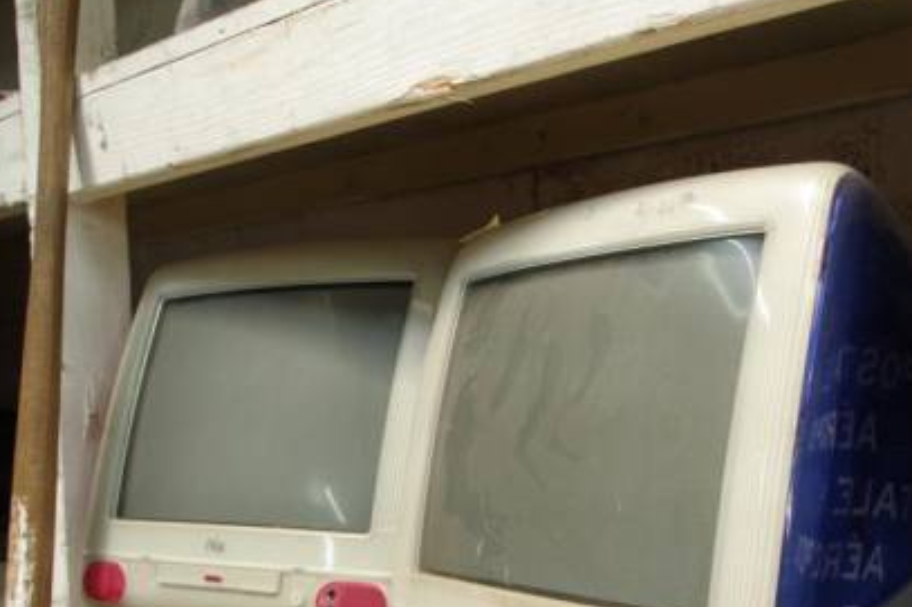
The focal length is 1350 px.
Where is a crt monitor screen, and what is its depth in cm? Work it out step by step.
Pixel: (594, 428)
Endpoints: (523, 590), (675, 245)
Size in pixels = √((675 − 523)² + (590 − 245)²) = 377 px
Physical size ≈ 23.4 cm
Distance from the camera = focal length × physical size / size in pixels = 1350 × 23.4 / 377 = 83.8 cm
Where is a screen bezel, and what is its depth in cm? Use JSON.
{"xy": [745, 453], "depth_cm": 75.4}
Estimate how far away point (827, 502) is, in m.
0.749
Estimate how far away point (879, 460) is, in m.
0.787
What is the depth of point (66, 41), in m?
1.100
